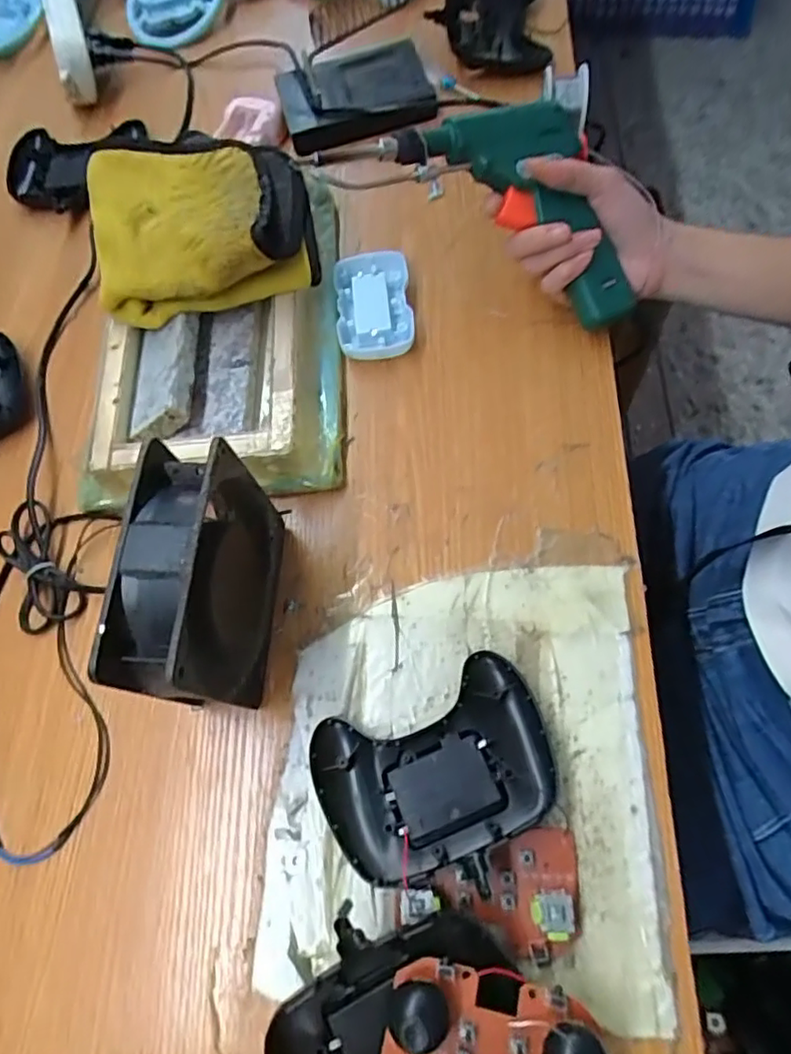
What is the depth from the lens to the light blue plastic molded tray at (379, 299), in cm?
46.0
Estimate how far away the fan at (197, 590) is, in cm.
33.3
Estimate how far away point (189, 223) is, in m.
0.417
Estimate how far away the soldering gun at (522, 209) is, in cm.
42.0
